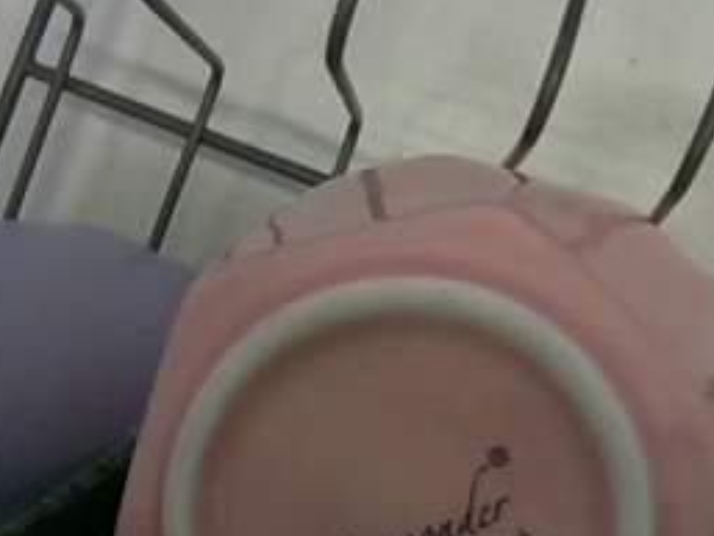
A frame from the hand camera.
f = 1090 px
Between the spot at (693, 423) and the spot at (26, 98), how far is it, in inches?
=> Close to 7.8 in.
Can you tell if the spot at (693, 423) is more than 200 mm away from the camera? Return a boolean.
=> False
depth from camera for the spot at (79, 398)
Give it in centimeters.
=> Approximately 16.1 cm.
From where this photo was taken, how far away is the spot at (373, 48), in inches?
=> Its depth is about 9.7 in.
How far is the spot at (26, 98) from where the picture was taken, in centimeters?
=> About 26.2 cm from the camera.
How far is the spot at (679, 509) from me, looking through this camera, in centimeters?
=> Its depth is about 10.0 cm.
